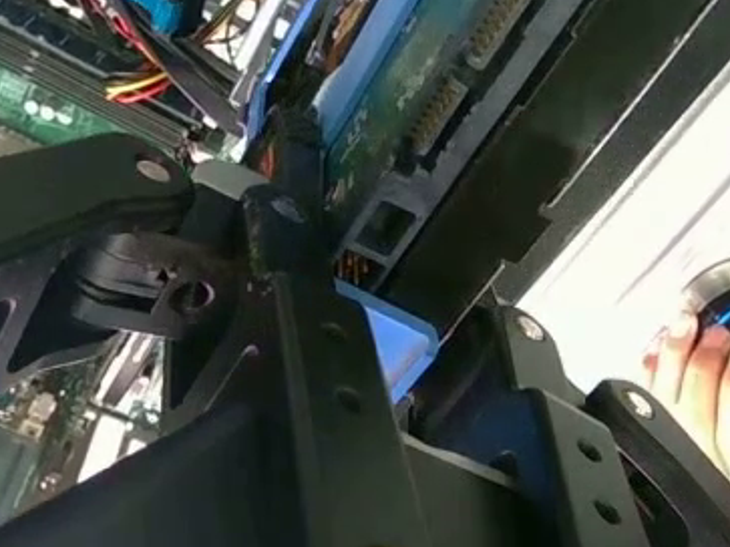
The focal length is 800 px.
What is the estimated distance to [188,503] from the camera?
2.73 inches

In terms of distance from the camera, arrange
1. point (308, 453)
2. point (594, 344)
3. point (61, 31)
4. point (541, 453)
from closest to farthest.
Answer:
1. point (308, 453)
2. point (541, 453)
3. point (61, 31)
4. point (594, 344)

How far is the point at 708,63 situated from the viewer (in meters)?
0.200

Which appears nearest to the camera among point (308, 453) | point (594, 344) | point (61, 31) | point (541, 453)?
point (308, 453)

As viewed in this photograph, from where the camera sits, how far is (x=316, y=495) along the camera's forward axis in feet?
0.221

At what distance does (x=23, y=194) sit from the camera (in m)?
0.088

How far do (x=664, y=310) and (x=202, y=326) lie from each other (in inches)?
15.82

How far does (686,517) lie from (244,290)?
0.209 ft

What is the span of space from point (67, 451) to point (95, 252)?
368mm

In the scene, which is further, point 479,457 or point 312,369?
point 479,457

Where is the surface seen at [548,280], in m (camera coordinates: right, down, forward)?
(0.100, 0.004, 0.449)

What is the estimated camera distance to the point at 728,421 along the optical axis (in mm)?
416

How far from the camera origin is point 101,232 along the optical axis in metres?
0.095

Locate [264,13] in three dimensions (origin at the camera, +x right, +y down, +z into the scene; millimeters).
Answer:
(-28, -72, 217)

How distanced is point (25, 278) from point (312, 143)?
0.066 meters

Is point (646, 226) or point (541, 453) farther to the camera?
point (646, 226)

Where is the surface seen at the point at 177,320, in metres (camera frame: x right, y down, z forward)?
(-0.025, 0.006, 0.105)

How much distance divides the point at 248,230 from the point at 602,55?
0.051 m

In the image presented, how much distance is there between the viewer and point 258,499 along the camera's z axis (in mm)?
73

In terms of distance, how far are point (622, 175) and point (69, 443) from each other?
13.27 inches

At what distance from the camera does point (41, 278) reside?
0.089m

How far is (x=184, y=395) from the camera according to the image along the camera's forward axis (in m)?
0.107

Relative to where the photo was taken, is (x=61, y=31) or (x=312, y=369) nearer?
(x=312, y=369)
